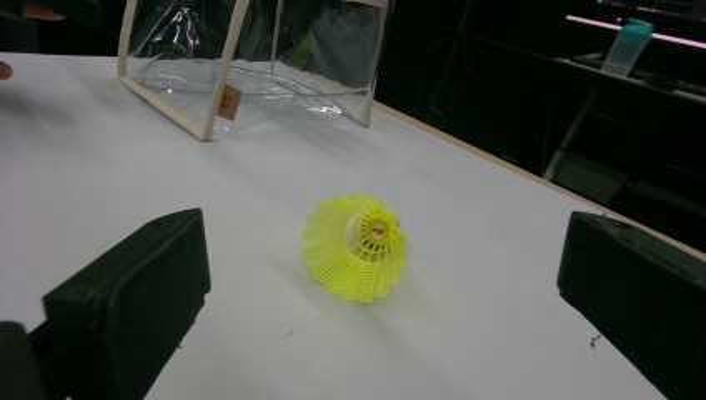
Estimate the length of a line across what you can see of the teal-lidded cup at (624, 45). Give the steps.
Actual size ≈ 7.5 cm
Endpoints: (615, 39), (639, 55)
Size in pixels = √((639 - 615)² + (55 - 39)²) = 29 px
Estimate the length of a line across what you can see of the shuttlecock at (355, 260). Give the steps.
Actual size ≈ 6.4 cm
Endpoints: (350, 196), (359, 302)
Size in pixels = √((359 - 350)² + (302 - 196)²) = 106 px
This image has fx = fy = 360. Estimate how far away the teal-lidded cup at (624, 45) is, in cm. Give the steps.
Distance from the camera = focal length × actual size / size in pixels = 360 × 7.5 / 29 = 93.1 cm
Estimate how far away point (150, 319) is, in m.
0.06
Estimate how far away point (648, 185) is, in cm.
111.9
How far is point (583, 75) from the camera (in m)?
0.96
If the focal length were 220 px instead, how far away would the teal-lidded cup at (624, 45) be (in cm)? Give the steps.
Distance from the camera = focal length × actual size / size in pixels = 220 × 7.5 / 29 = 56.9 cm
